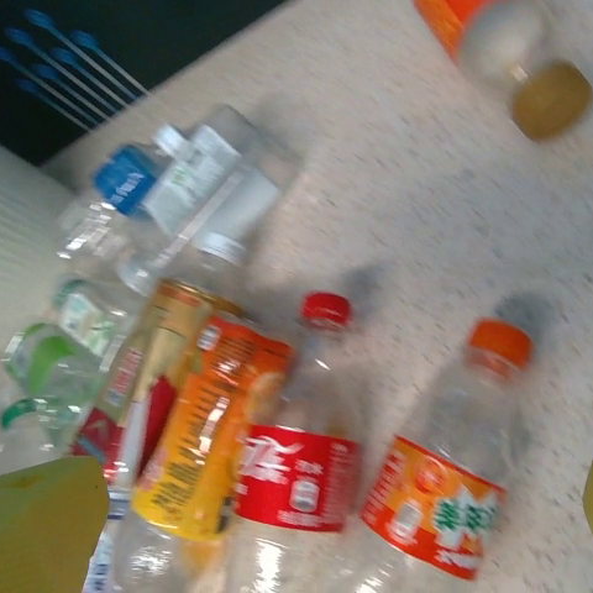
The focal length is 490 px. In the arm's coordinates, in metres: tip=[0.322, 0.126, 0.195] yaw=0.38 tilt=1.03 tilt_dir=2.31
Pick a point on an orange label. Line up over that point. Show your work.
Orange label: pixel (452, 476)
Spot straight below the gripper: (529, 517)
Gap right in the image ≈ -0.018 m
Gap up in the image ≈ 0.015 m
Image right, in the arm's axes = (cos(yaw), sin(yaw)) = (cos(0.38), sin(0.38)) = (0.929, 0.371)
Image up, in the arm's axes = (-sin(yaw), cos(yaw)) = (-0.371, 0.929)
Move = gap right × image right + gap up × image up = -0.018 × (0.929, 0.371) + 0.015 × (-0.371, 0.929) = (-0.022, 0.007) m
Goal = tip + move = (0.322, 0.126) + (-0.022, 0.007) = (0.300, 0.133) m
Length of the move = √((-0.022)² + 0.007²) = 0.023 m
Already lined up (within 0.02 m)? 0.023 ≥ 0.02, so no
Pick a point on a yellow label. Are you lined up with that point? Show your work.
Yellow label: pixel (205, 426)
Spot straight below the gripper: (529, 517)
Gap right in the image ≈ -0.159 m
Gap up in the image ≈ 0.050 m
Image right, in the arm's axes = (cos(yaw), sin(yaw)) = (cos(0.38), sin(0.38)) = (0.929, 0.371)
Image up, in the arm's axes = (-sin(yaw), cos(yaw)) = (-0.371, 0.929)
Move = gap right × image right + gap up × image up = -0.159 × (0.929, 0.371) + 0.050 × (-0.371, 0.929) = (-0.166, -0.013) m
Goal = tip + move = (0.322, 0.126) + (-0.166, -0.013) = (0.156, 0.113) m
Length of the move = √((-0.166)² + (-0.013)²) = 0.167 m
Lined up (within 0.02 m)? 0.167 ≥ 0.02, so no
